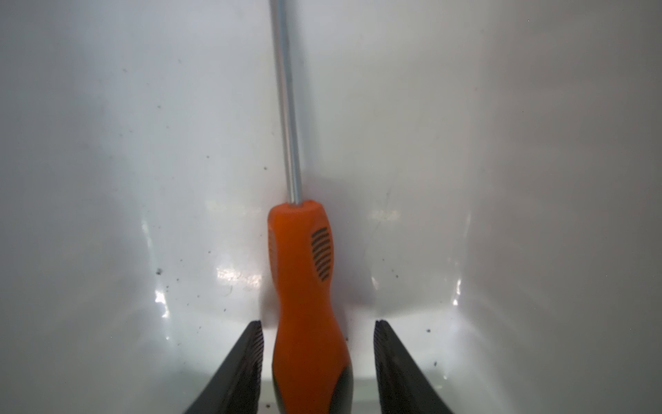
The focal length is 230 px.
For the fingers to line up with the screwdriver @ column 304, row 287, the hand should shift 0.8 cm left.
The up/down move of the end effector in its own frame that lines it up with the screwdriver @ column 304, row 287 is 2.9 cm up.
